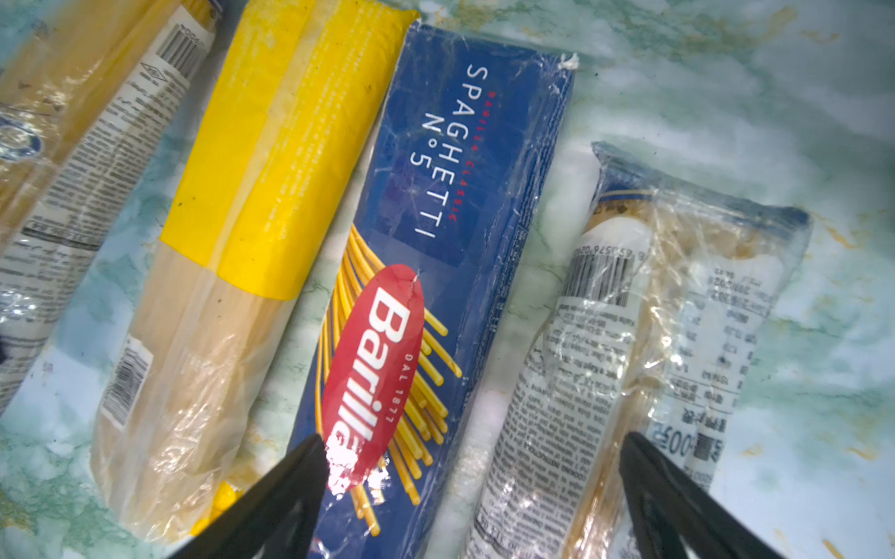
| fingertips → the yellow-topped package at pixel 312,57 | 17 cm |
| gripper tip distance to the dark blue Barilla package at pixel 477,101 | 12 cm |
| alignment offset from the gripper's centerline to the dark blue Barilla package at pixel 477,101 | Right 1 cm / up 9 cm |
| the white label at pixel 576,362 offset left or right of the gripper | Right 4 cm |
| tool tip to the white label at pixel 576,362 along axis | 3 cm |
